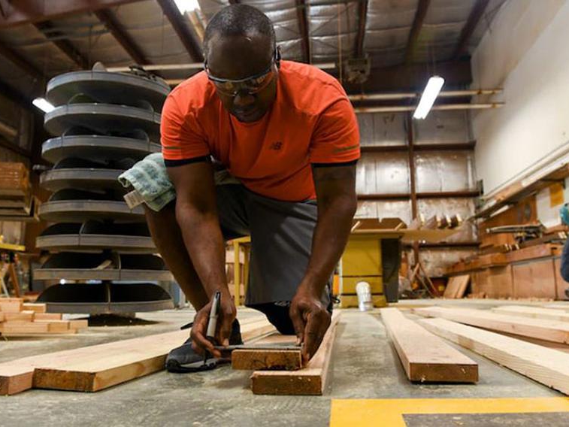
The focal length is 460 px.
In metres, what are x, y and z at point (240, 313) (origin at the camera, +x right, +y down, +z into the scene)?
(-0.44, 1.02, 4.72)

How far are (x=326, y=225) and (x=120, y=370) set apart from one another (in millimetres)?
706

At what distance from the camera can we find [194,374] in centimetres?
137

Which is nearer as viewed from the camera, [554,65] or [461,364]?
[461,364]

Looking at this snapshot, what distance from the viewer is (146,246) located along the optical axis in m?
3.19

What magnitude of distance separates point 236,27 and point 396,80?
10.6 m

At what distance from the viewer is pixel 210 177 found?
1.57m

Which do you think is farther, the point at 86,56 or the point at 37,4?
the point at 86,56

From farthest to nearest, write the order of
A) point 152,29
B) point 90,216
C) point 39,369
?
point 152,29, point 90,216, point 39,369

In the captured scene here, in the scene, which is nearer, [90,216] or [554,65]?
[90,216]

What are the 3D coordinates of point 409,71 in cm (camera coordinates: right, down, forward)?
(299, -342, 1113)

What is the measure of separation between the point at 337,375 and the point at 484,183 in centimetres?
1077

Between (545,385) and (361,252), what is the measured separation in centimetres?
444

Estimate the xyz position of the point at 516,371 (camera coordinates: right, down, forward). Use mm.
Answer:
(660, 450, 1321)

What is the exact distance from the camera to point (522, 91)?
28.9ft

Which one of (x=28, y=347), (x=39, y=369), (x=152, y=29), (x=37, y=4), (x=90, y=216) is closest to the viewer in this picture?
(x=39, y=369)

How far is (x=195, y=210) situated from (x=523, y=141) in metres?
8.97

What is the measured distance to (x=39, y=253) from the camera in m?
10.7

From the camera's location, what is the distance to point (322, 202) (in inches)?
58.8

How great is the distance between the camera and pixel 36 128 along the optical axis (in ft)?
39.8

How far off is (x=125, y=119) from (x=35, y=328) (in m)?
1.55

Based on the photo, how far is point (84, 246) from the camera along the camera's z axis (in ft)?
10.1

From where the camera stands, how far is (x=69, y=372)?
3.67 ft
